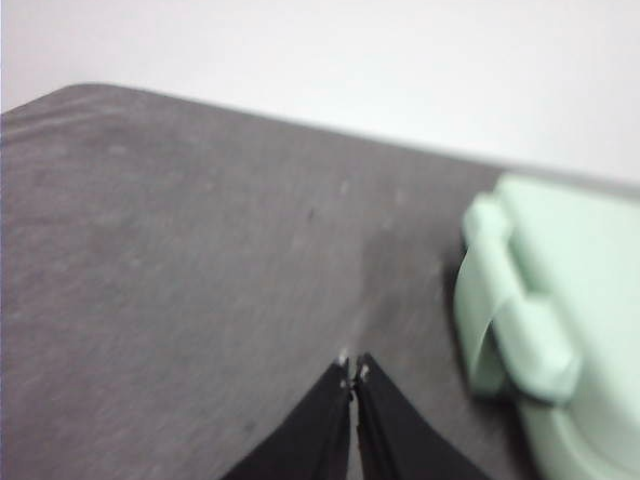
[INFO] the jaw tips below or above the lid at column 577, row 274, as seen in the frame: below
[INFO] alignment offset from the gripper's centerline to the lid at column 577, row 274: 5.1 inches to the right; 1.6 inches down
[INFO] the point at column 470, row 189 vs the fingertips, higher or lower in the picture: higher
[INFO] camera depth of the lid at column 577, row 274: 11.3 inches
